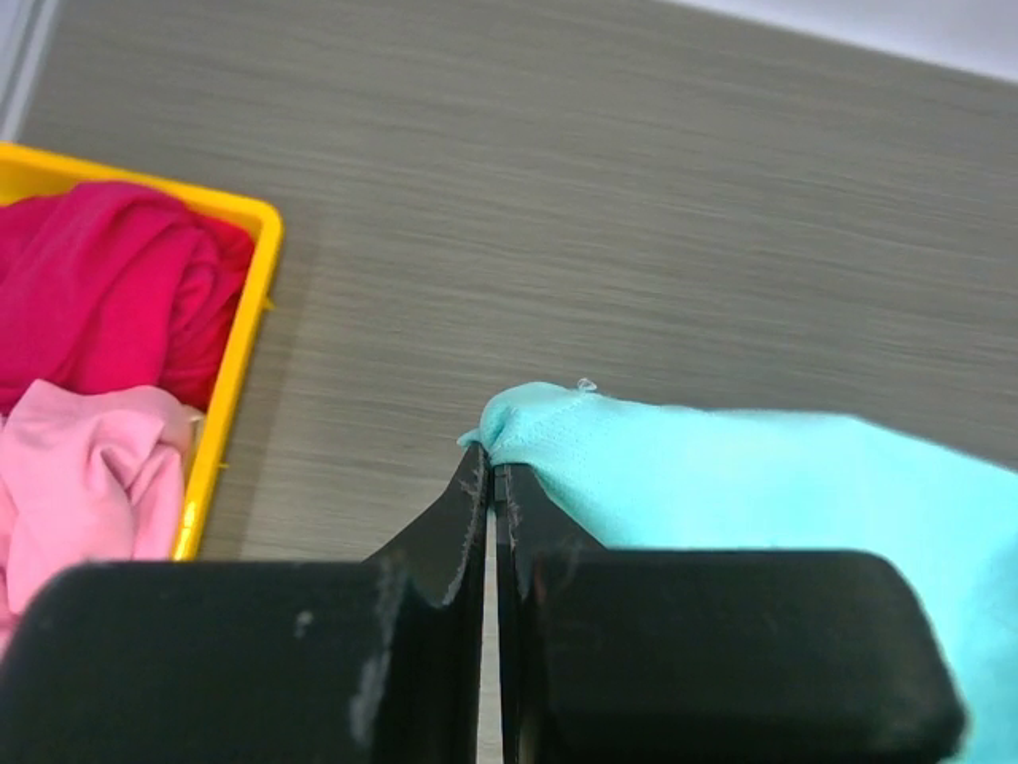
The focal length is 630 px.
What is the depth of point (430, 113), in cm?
54.5
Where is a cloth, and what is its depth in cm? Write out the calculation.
Position in the image: (121, 282)
Edge pixels: (126, 183), (126, 389)
Span in pixels = 389 - 183 = 206 px
True span: about 13.8 cm
Distance from the camera = focal length * true span / span in pixels = 630 * 13.8 / 206 = 42.2 cm
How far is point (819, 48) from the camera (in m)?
0.617
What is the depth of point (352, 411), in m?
0.489
